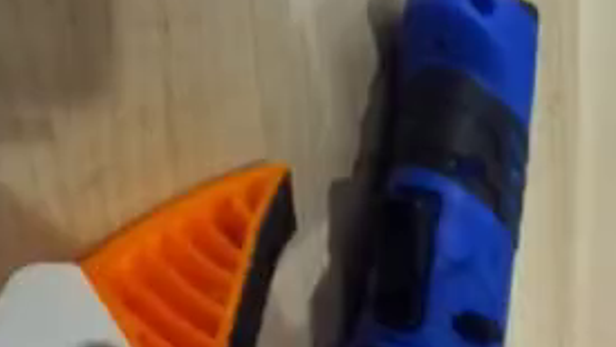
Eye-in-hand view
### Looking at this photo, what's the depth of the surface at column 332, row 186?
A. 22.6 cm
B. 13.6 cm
A

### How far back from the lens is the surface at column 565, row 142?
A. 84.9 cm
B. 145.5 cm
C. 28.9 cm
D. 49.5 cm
C

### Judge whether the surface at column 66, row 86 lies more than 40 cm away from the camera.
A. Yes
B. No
B

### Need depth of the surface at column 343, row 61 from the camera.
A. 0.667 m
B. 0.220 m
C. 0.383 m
B

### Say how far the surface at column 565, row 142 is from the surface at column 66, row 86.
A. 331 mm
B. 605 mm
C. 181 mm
C

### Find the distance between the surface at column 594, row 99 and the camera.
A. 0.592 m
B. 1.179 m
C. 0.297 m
C

